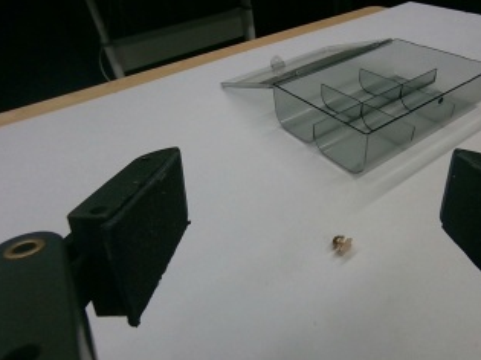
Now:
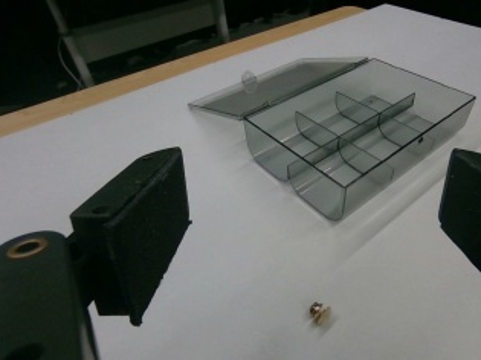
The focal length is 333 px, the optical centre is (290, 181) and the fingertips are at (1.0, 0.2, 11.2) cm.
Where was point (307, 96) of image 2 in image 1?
[333, 72]
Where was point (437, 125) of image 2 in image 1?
[457, 89]
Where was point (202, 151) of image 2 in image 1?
[232, 121]
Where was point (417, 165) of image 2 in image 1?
[437, 132]
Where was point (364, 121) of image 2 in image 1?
[386, 91]
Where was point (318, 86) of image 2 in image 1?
[343, 61]
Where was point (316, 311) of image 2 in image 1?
[338, 242]
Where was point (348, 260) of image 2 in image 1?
[370, 205]
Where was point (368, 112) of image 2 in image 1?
[391, 85]
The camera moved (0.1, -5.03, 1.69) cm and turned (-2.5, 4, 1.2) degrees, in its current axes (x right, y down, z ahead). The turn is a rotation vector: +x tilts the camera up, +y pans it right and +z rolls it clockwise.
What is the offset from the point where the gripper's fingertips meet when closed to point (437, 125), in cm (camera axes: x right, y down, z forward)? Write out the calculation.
Same point in image 1: (457, 89)
Lens distortion: small
Corrected for the turn = (457, 89) rotated by (2.5, -4, -1.2) degrees = (429, 73)
Parallax in y = 73 - 125 = -52 px
Pixels from centre = 73 - 181 = -108 px
Depth = (focal length * move down - pixels from centre * move ahead) / parallax = (333 * (-5.03) - (-108) * 1.69) / (-52) = (-1674.99 - (-182.52)) / (-52) = -1492.47 / (-52) = 28.7 cm
Right of the camera = (x - centre x) * depth / focal length = (437 - 290) * 28.7 / 333 = 12.7 cm
Down from the camera = (y - centre y) * depth / focal length = (125 - 181) * 28.7 / 333 = -4.8 cm
Offset = (right, down, depth) - fingertips = (12.7, -4.8, 28.7) - (1.0, 0.2, 11.2) = (11.7, -5.0, 17.5) cm
Between the fingers? no
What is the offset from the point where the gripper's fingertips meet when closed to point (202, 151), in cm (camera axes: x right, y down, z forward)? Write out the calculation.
Same point in image 1: (232, 121)
Lens distortion: small
Corrected for the turn = (232, 121) rotated by (2.5, -4, -1.2) degrees = (206, 106)
Parallax in y = 106 - 151 = -45 px
Pixels from centre = 106 - 181 = -75 px
Depth = (focal length * move down - pixels from centre * move ahead) / parallax = (333 * (-5.03) - (-75) * 1.69) / (-45) = (-1674.99 - (-126.75)) / (-45) = -1548.24 / (-45) = 34.4 cm
Right of the camera = (x - centre x) * depth / focal length = (202 - 290) * 34.4 / 333 = -9.1 cm
Down from the camera = (y - centre y) * depth / focal length = (151 - 181) * 34.4 / 333 = -3.1 cm
Offset = (right, down, depth) - fingertips = (-9.1, -3.1, 34.4) - (1.0, 0.2, 11.2) = (-10.1, -3.3, 23.2) cm
Between the fingers? no
